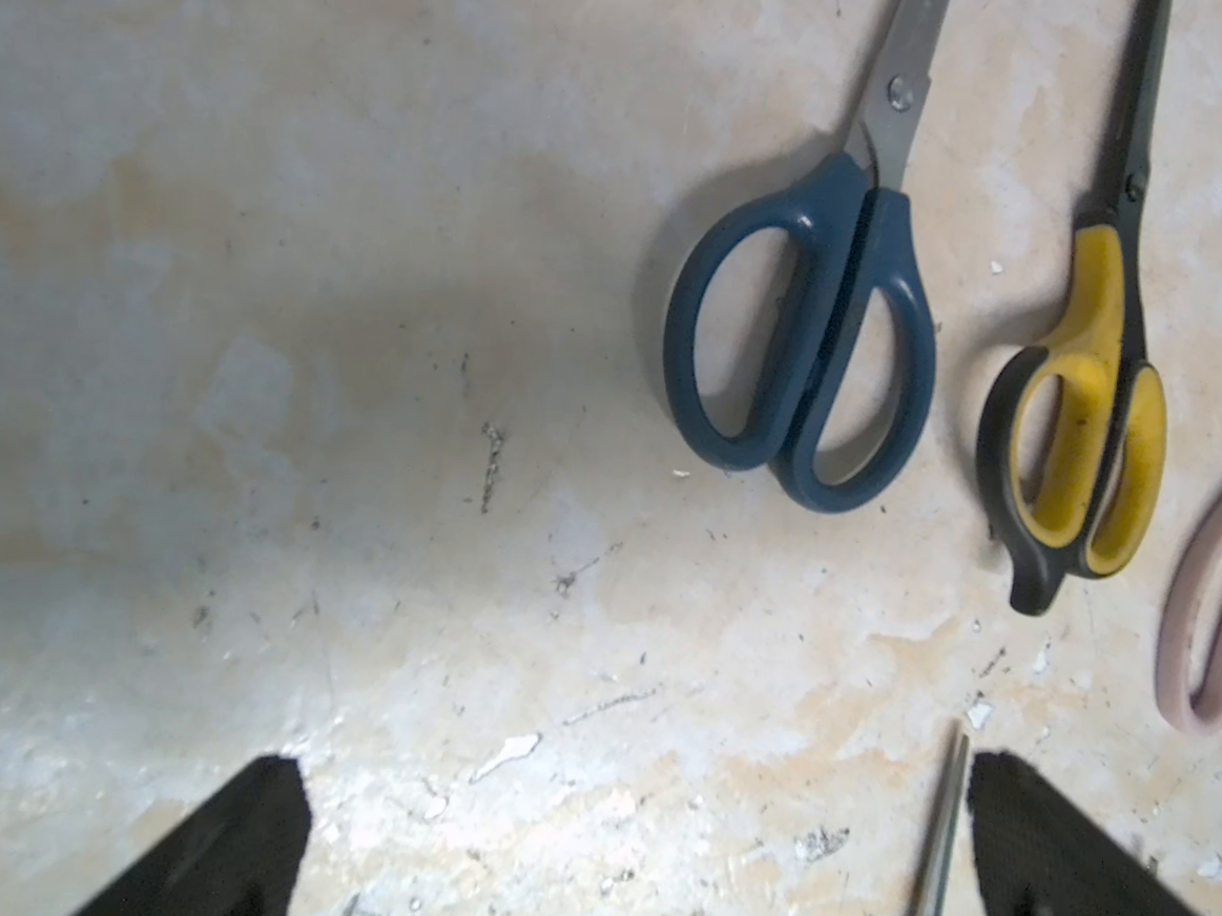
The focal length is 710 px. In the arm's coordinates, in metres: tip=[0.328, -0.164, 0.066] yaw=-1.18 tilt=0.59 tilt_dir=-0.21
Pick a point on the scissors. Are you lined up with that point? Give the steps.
Scissors: at (846, 213)
Going straight down, the gripper lands at: (564, 654)
Offset right in the picture ≈ 0.058 m
Offset up in the picture ≈ 0.086 m
Picture right, in the arm's axes = (cos(yaw), sin(yaw)) = (cos(-1.18), sin(-1.18)) = (0.381, -0.925)
Picture up, in the arm's axes = (-sin(yaw), cos(yaw)) = (0.925, 0.381)
Move = offset right × picture right + offset up × picture up = 0.058 × (0.381, -0.925) + 0.086 × (0.925, 0.381) = (0.102, -0.021) m
New position = tip + move = (0.328, -0.164) + (0.102, -0.021) = (0.430, -0.185) m
Length of the move = √(0.102² + (-0.021)²) = 0.104 m
Lined up (within 0.02 m)? 0.104 ≥ 0.02, so no
